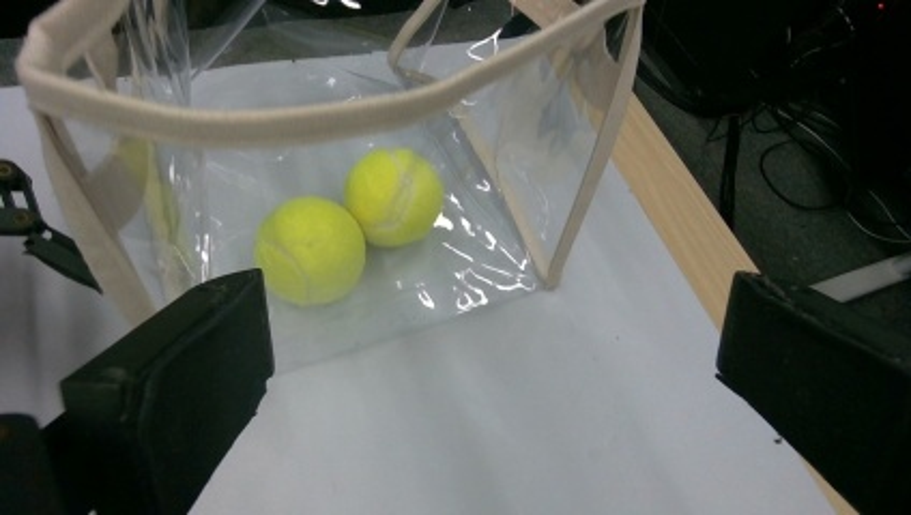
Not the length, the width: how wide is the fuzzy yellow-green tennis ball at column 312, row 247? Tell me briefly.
I'd put it at 2.4 inches.

